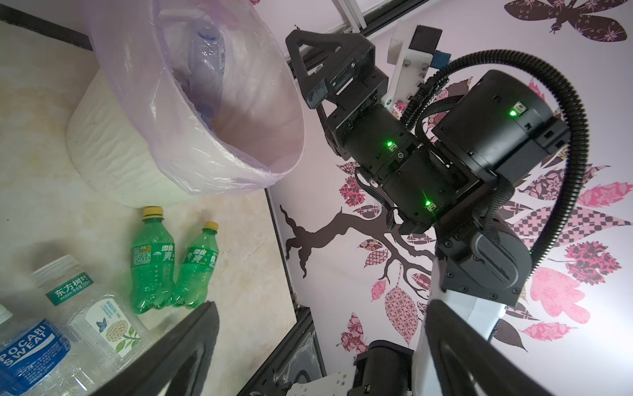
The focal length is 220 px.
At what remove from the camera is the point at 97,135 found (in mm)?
289

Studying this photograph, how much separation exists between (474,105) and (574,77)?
509 millimetres

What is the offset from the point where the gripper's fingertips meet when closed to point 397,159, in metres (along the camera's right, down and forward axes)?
(0.070, -0.075, 0.105)

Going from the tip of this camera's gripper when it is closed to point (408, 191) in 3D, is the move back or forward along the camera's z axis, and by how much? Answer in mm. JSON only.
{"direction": "forward", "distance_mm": 102}

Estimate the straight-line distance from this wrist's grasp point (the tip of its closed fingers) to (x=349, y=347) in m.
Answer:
0.78

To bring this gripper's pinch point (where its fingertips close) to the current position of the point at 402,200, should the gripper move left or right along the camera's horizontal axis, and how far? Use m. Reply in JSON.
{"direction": "right", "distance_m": 0.076}

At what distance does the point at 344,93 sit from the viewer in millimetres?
192

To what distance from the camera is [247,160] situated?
261mm

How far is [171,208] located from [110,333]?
222 mm

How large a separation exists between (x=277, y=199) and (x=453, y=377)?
0.75 meters

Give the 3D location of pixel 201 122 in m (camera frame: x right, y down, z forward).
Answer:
(-0.117, -0.061, 0.219)

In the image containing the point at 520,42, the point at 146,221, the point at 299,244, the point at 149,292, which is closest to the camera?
the point at 149,292

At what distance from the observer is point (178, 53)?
0.38m

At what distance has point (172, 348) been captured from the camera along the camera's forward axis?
0.07 metres

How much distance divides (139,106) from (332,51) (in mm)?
193

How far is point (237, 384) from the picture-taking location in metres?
0.50

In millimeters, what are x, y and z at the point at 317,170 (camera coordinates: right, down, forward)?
(-8, -54, 720)

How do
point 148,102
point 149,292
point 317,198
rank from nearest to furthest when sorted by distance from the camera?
1. point 148,102
2. point 149,292
3. point 317,198

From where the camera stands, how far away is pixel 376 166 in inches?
8.25

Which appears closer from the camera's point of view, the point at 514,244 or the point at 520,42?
the point at 514,244

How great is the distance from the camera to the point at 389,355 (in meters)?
0.33

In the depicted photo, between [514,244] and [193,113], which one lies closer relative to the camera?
[514,244]

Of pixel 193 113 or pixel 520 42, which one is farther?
pixel 520 42

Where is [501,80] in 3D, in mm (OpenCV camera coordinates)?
(132, -73, 160)

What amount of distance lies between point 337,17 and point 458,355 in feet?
2.28

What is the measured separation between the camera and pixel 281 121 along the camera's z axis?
44.1 cm

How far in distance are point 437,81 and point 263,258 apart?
597mm
